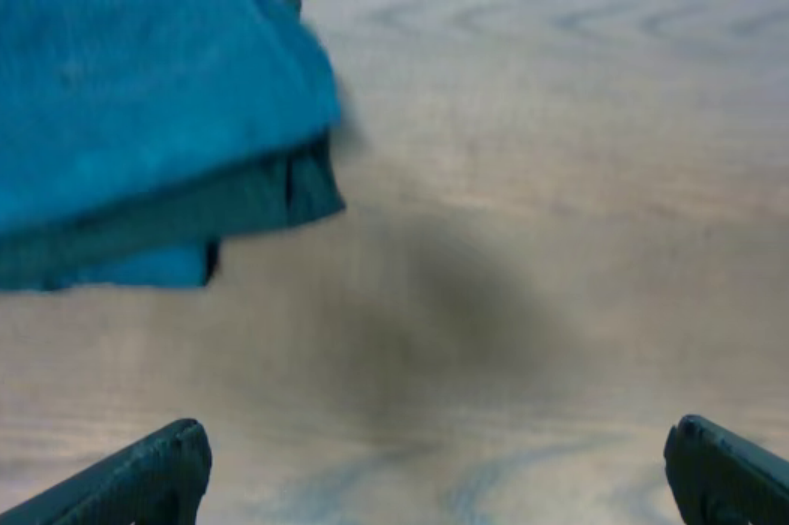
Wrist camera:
Does the shorts near (123, 105) lie closer than 200 mm to the tips of the claw? (yes/no)
no
